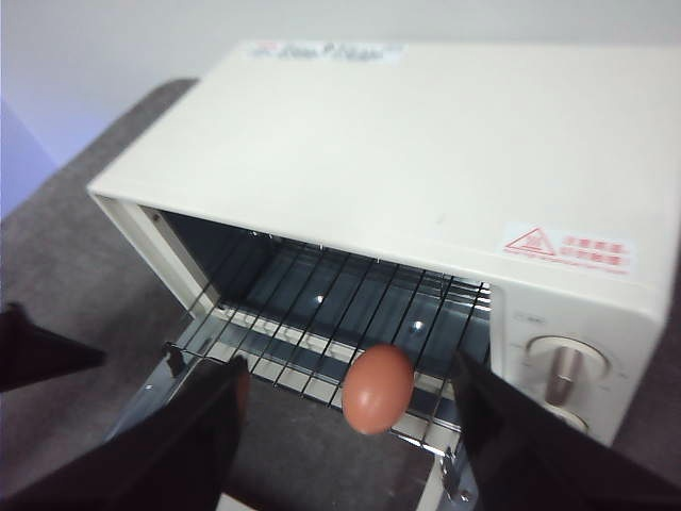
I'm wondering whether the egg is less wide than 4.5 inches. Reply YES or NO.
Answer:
YES.
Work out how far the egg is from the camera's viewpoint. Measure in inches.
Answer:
12.1
